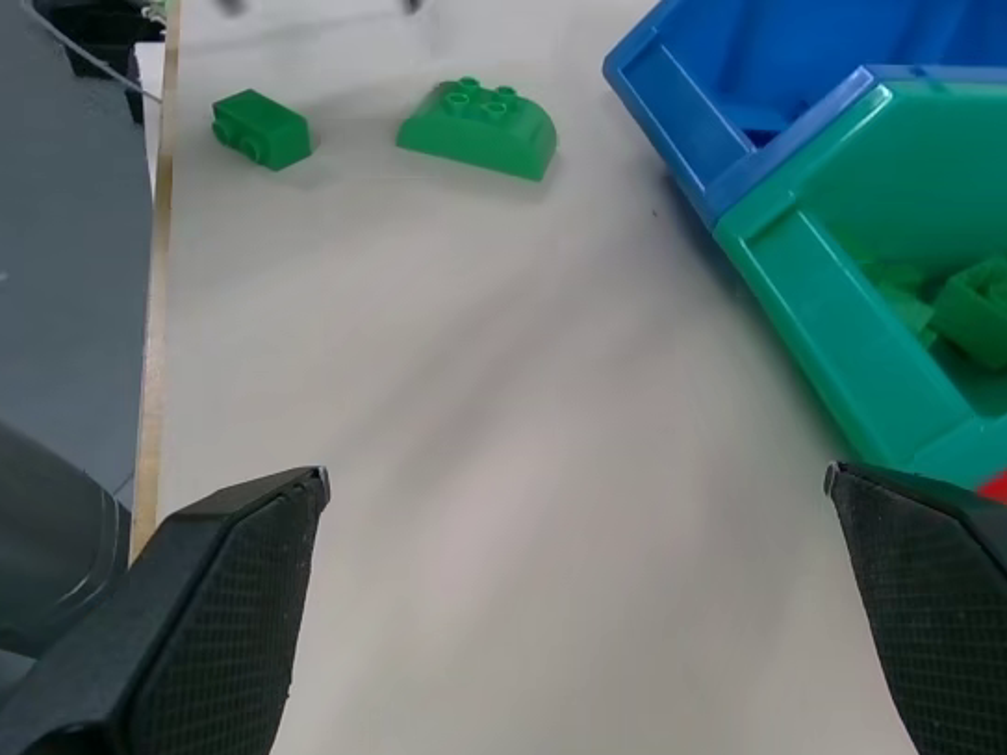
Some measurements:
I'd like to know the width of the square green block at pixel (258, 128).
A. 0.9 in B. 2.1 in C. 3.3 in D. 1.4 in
A. 0.9 in
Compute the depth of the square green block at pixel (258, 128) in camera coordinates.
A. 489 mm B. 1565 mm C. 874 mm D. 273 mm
D. 273 mm
